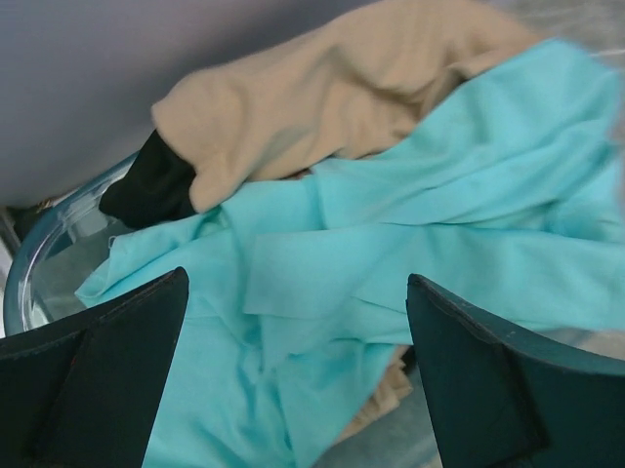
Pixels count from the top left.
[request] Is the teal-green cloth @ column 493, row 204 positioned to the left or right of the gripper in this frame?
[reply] Right.
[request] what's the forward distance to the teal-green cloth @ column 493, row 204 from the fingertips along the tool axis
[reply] 92 mm.
